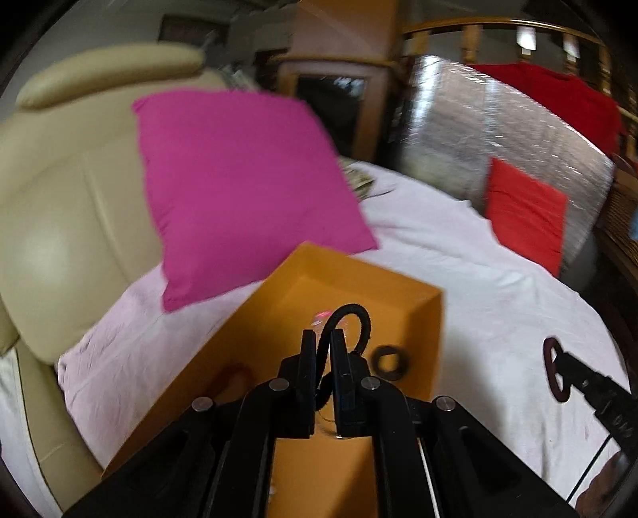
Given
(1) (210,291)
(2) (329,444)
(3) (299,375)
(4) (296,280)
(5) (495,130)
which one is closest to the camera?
(3) (299,375)

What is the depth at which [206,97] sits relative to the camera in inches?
11.17

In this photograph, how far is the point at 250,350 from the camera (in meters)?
0.253

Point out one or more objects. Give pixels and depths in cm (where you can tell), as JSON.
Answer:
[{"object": "black corded bangle", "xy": [351, 318]}, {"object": "orange cardboard box", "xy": [422, 318], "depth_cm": 29.2}]

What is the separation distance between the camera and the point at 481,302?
14.58 inches

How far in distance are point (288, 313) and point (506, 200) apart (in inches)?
34.17

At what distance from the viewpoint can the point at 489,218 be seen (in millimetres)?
682

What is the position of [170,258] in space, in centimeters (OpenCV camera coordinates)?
(-18.5, -1.9, 26.6)

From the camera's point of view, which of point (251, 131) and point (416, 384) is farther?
point (251, 131)

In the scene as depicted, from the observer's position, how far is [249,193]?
296mm

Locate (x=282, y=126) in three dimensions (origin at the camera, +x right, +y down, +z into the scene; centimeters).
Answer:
(-5.9, -24.6, 35.3)

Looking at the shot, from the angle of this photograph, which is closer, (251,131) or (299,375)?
(299,375)

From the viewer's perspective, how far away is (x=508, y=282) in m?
0.441

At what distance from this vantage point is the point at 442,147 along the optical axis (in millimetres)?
800

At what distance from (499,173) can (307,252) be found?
34.12 inches

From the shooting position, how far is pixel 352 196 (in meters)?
0.437

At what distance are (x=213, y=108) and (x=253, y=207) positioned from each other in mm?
184

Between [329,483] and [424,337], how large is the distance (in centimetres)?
19.1
